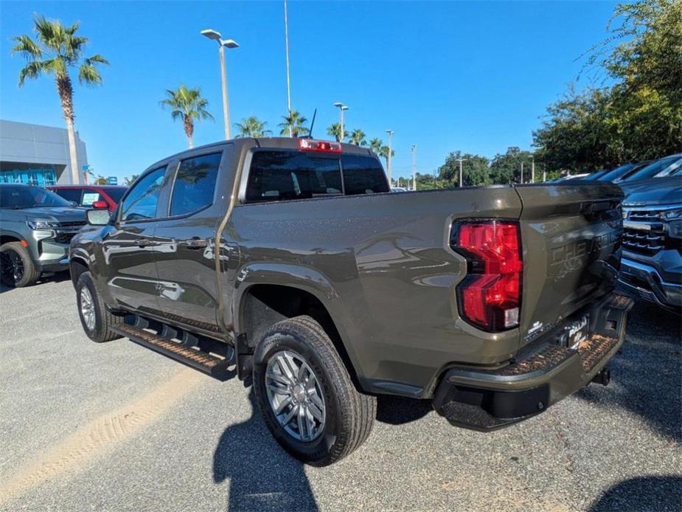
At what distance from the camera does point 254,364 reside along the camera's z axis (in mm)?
2770

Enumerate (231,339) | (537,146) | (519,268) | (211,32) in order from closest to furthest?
(519,268) < (231,339) < (211,32) < (537,146)

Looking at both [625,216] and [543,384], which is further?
[625,216]

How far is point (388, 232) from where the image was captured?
203cm

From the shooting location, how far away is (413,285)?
1944 mm

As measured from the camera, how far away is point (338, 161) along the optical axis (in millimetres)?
3781

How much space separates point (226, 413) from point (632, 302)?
9.91ft

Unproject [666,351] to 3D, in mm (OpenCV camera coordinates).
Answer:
(2917, 856, 3859)

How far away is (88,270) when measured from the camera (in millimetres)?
5016

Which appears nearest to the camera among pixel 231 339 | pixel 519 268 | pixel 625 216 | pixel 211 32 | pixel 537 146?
pixel 519 268

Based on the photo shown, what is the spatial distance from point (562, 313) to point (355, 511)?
149 centimetres

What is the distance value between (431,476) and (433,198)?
1.57 m

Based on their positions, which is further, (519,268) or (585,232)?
(585,232)

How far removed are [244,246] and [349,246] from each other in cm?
88

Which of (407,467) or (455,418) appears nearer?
(455,418)

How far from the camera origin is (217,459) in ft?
8.75

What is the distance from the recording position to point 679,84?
32.0ft

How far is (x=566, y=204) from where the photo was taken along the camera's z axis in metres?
2.16

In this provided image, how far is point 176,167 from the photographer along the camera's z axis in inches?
143

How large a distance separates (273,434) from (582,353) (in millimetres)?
1920

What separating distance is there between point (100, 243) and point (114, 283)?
1.56 feet

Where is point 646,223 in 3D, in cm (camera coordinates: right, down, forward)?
(288, -30, 406)

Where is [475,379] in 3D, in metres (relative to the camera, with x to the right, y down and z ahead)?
(0.59, 0.54, 1.88)
